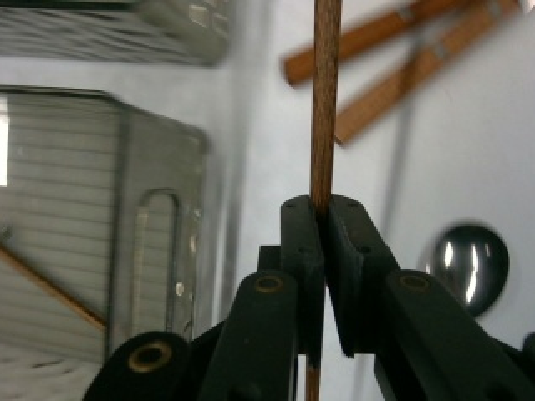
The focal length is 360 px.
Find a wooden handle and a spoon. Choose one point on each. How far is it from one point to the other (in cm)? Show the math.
Wooden handle: at (373, 102), depth: about 17.3 cm
Spoon: at (467, 258), depth: about 17.9 cm
Gap in the image plane: about 8.9 cm
Depth gap = 17.9 - 17.3 = 0.6 cm
Total distance = sqrt(gap in the image plane^2 + depth gap^2) = sqrt(8.9^2 + 0.6^2) = 8.9 cm
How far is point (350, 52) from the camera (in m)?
0.173
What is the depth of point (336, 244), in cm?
8.3
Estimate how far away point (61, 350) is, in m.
0.226
